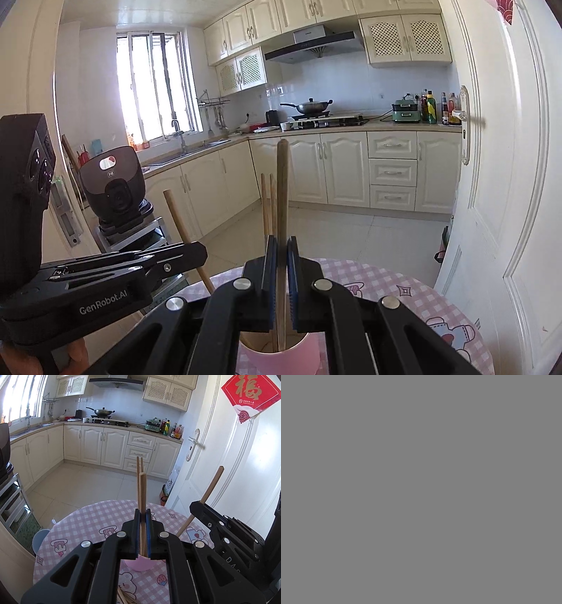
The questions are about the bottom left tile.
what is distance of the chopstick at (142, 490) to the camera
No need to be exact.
The chopstick at (142, 490) sits about 11 cm away.
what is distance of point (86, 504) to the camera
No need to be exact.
Point (86, 504) sits about 122 cm away.
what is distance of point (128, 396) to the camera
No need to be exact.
Point (128, 396) sits about 156 cm away.
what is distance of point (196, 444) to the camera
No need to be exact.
Point (196, 444) sits about 65 cm away.
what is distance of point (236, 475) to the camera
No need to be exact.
Point (236, 475) sits about 36 cm away.
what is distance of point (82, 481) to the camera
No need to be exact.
Point (82, 481) sits about 153 cm away.
